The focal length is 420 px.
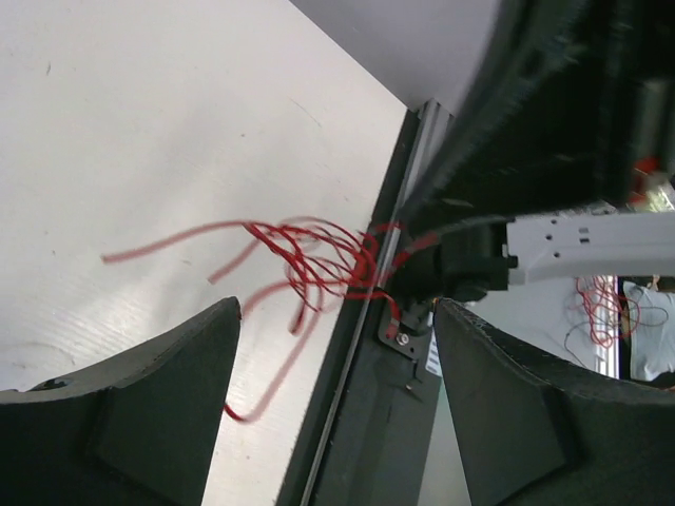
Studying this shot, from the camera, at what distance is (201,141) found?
41.0 cm

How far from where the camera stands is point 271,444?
1.244ft

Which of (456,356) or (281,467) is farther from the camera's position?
(281,467)

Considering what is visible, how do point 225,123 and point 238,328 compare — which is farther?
point 225,123

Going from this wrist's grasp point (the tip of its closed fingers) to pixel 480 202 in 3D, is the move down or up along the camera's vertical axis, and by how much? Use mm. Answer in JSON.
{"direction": "up", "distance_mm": 41}

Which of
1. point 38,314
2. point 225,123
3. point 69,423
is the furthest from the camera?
point 225,123

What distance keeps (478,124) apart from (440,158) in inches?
0.83

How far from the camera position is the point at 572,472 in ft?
0.207

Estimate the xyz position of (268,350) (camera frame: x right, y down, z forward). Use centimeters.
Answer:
(-6.9, 8.8, 39.9)

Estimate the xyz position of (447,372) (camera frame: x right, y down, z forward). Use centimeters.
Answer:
(3.4, 3.6, 13.2)

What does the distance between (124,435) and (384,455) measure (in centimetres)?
42.0

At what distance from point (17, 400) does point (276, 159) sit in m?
0.420

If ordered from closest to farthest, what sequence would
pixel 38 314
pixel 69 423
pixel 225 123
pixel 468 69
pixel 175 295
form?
pixel 69 423 → pixel 38 314 → pixel 175 295 → pixel 225 123 → pixel 468 69

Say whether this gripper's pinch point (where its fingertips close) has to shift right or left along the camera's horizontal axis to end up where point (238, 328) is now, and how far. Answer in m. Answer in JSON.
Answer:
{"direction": "left", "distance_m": 0.035}

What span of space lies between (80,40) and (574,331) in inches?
31.91

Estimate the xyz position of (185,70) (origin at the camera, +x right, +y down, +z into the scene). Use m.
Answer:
(-0.158, -0.193, 0.418)

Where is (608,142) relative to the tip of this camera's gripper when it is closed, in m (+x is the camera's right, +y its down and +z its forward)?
(0.102, -0.061, 0.004)

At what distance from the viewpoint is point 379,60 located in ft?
2.051

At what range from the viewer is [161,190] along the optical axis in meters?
0.377

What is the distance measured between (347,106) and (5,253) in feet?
1.317

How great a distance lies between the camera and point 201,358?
111mm

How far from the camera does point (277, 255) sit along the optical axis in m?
0.430

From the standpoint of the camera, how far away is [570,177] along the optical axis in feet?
0.542

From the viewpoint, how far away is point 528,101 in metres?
0.148

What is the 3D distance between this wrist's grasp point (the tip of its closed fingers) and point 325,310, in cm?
30.1

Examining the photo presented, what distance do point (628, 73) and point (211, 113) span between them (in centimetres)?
37.8

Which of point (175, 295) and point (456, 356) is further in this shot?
point (175, 295)
